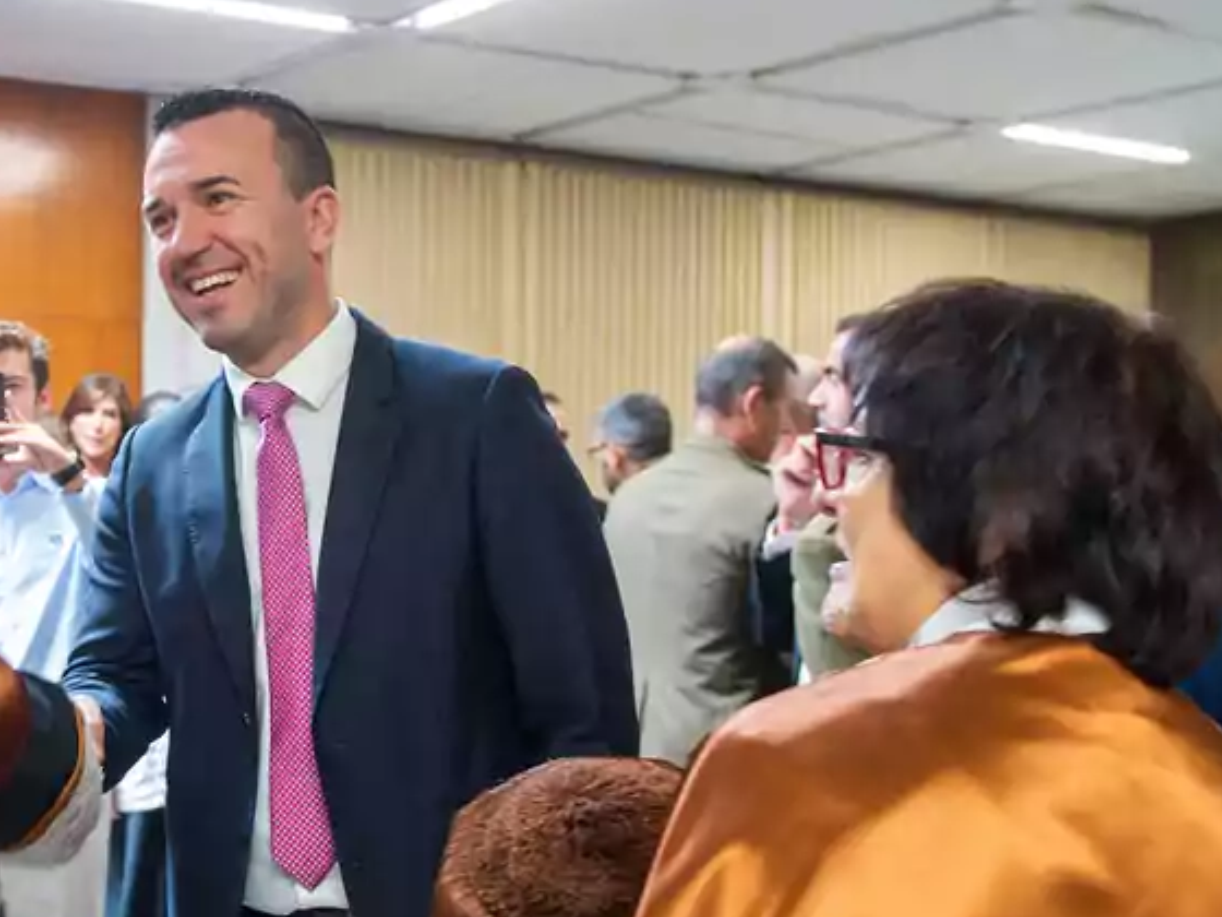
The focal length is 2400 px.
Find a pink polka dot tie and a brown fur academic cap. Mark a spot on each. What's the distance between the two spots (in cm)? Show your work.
Pink polka dot tie: at (289, 653), depth ≈ 229.4 cm
Brown fur academic cap: at (542, 889), depth ≈ 177.1 cm
Gap in the image plane ≈ 24.0 cm
Depth gap = 229.4 - 177.1 = 52.3 cm
Total distance = √(gap in the image plane² + depth gap²) = √(24.0² + 52.3²) = 57.5 cm
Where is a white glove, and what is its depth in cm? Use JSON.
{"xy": [70, 811], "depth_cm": 180.4}
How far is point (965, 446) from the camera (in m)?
1.662
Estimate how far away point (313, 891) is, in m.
2.249
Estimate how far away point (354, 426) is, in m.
2.304
